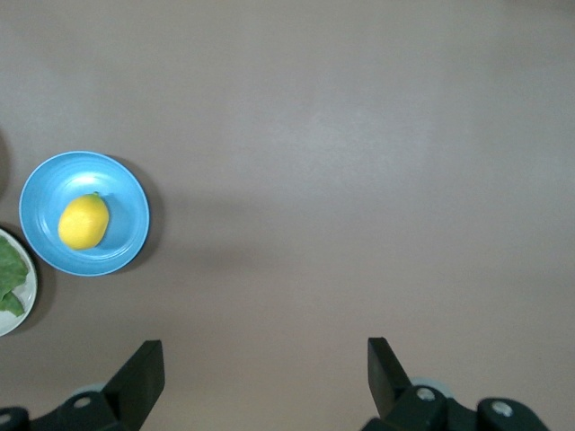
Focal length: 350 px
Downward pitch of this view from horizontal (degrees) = 83
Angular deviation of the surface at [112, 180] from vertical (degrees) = 85
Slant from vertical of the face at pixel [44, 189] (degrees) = 69
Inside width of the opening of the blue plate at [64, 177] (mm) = 186
